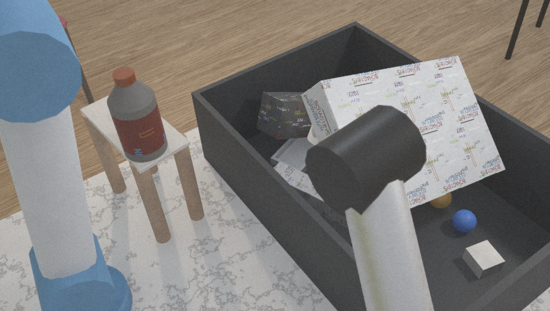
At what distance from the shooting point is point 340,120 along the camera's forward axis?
2.322 feet

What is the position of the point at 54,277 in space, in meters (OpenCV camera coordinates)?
(-0.303, 0.168, 0.709)

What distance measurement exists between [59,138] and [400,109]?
473 millimetres

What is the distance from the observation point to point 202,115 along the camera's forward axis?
37.79 inches

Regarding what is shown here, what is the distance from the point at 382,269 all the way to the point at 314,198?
1.737 feet

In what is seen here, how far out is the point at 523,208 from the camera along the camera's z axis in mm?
922

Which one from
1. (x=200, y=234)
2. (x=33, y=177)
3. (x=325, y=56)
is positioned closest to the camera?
(x=33, y=177)

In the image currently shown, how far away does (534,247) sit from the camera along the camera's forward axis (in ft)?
2.88

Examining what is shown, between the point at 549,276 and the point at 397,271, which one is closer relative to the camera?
the point at 397,271

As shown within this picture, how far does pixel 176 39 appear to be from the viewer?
9.399 ft

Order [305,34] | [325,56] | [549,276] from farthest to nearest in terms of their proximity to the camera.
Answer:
[305,34] → [325,56] → [549,276]

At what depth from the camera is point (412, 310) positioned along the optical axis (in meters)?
0.40

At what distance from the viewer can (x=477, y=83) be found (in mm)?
2456

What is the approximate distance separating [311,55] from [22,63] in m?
0.68

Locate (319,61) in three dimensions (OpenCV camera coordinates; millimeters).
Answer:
(94, -199, 1097)

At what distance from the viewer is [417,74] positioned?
0.81m

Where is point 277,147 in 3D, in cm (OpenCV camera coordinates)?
(0.6, -1.7, 108.2)

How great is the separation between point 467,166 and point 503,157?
0.458 feet

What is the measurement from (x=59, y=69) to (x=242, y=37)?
94.70 inches

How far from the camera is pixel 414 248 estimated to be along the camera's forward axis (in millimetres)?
407

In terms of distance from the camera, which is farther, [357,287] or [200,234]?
[200,234]

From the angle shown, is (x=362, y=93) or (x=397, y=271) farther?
(x=362, y=93)

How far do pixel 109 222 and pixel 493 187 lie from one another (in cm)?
72.0
